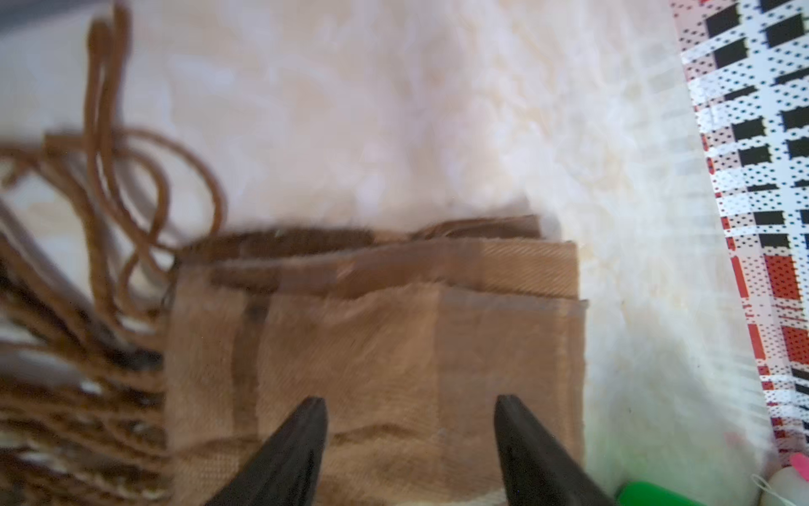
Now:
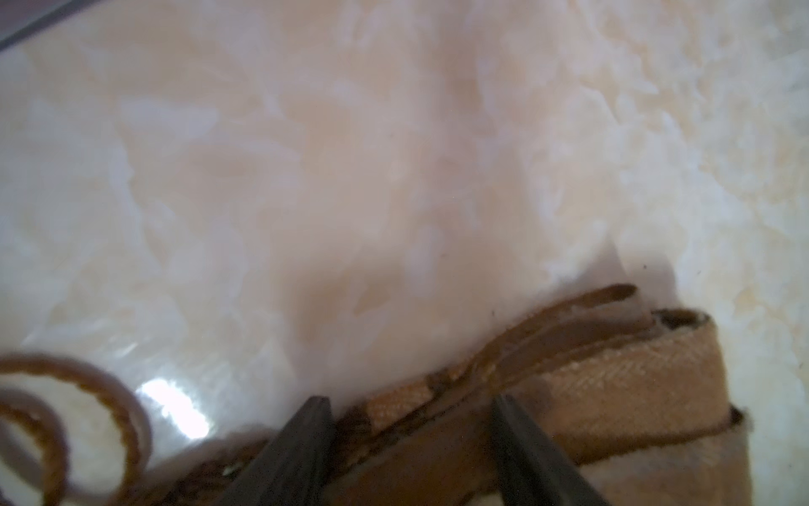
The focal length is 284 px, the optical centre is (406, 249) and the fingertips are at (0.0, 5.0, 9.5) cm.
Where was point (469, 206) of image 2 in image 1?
[402, 162]
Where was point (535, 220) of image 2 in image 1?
[446, 177]
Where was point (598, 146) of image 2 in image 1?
[489, 136]
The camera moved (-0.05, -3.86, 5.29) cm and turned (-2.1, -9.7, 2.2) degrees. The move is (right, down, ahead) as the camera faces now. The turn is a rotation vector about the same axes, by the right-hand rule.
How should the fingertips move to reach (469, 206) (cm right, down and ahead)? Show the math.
In image 1: (402, 162)
Lens distortion: small, but non-square pixels can throw off triangulation
Depth by eye ≈ 10.9 cm
Right of the camera = (x − centre x) × depth / focal length = (469 − 406) × 10.9 / 284 = 2.4 cm
Down from the camera = (y − centre y) × depth / focal length = (206 − 249) × 10.9 / 284 = -1.7 cm
From the fingertips = (right, down, depth) − fingertips = (2.4, -1.7, 10.9) − (0.0, 5.0, 9.5) = (2.4, -6.7, 1.4) cm
Is that point where the fingertips would close? no
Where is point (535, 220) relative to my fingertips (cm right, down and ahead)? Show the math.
In image 1: (446, 177)
Lens distortion: small, but non-square pixels can throw off triangulation
Depth by eye ≈ 11.8 cm
Right of the camera = (x − centre x) × depth / focal length = (535 − 406) × 11.8 / 284 = 5.4 cm
Down from the camera = (y − centre y) × depth / focal length = (220 − 249) × 11.8 / 284 = -1.2 cm
From the fingertips = (right, down, depth) − fingertips = (5.4, -1.2, 11.8) − (0.0, 5.0, 9.5) = (5.4, -6.2, 2.3) cm
Is that point where the fingertips would close? no
